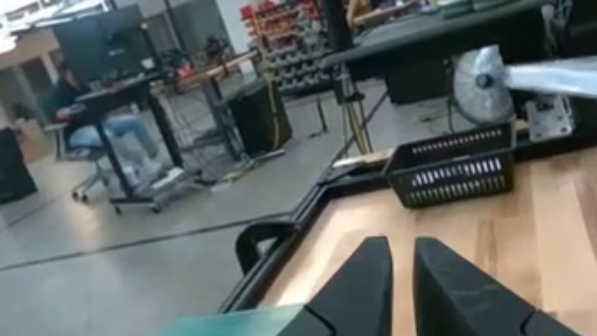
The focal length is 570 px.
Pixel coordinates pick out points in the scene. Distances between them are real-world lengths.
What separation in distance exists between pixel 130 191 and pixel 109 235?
34.5 centimetres

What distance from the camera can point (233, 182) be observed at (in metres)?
4.240

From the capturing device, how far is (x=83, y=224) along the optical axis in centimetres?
448.7

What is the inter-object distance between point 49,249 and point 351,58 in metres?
3.646

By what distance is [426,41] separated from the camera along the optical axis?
3.468 feet

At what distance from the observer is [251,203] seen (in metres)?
3.642

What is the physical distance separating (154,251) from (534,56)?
2.801 m

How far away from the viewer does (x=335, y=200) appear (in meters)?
0.768

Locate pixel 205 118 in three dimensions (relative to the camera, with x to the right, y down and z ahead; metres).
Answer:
(-0.757, -0.418, 4.813)

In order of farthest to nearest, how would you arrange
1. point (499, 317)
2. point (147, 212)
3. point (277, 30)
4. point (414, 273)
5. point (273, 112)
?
point (277, 30) > point (273, 112) > point (147, 212) > point (414, 273) > point (499, 317)

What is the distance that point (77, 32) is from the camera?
3653 millimetres

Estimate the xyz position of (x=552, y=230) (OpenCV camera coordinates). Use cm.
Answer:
(23.3, 5.7, 50.0)

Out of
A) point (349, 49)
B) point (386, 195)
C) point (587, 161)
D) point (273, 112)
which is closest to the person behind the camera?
point (587, 161)

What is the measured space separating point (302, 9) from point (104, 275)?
283.3 centimetres

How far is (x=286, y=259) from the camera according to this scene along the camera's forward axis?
25.04 inches

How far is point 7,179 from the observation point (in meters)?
5.397

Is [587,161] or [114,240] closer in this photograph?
[587,161]

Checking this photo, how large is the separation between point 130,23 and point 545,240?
11.950ft

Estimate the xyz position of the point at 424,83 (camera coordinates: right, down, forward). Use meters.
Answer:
(0.812, -0.544, 3.568)

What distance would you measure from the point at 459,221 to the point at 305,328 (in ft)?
1.784

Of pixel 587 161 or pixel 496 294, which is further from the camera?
pixel 587 161

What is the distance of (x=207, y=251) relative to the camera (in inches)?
123.82

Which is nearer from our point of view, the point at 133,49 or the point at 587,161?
the point at 587,161
